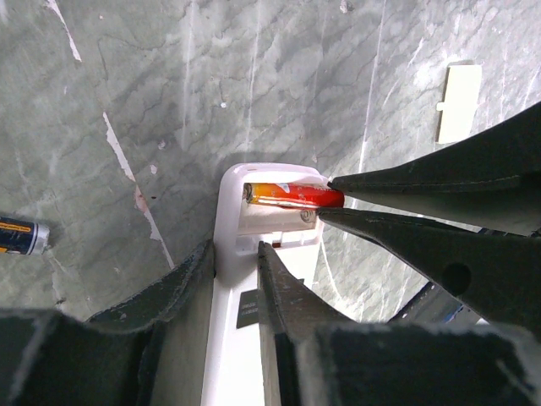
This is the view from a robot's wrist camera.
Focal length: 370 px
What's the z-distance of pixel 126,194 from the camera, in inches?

4.9 in

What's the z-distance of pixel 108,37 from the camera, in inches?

4.2 in

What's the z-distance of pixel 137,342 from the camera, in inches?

1.9 in

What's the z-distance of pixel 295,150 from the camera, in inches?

6.7 in

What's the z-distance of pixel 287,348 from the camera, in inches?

1.7 in

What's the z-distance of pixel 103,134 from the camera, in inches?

4.5 in

